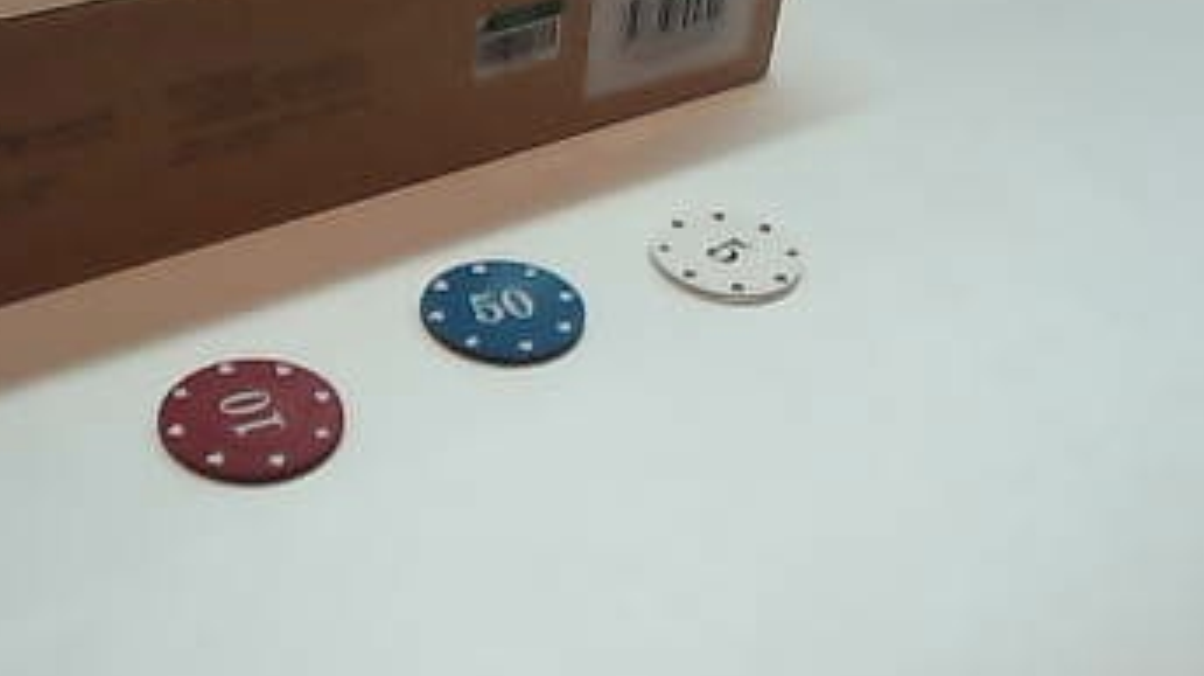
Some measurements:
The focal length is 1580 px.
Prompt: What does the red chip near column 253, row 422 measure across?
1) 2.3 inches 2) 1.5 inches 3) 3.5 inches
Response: 2

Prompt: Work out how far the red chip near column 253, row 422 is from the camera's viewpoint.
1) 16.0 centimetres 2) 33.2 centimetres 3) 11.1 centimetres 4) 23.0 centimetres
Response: 2

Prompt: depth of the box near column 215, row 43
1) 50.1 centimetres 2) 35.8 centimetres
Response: 2

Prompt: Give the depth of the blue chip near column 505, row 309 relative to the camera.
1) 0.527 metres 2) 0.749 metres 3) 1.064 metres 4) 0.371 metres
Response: 4

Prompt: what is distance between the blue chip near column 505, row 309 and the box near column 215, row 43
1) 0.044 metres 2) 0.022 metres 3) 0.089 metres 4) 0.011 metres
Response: 3

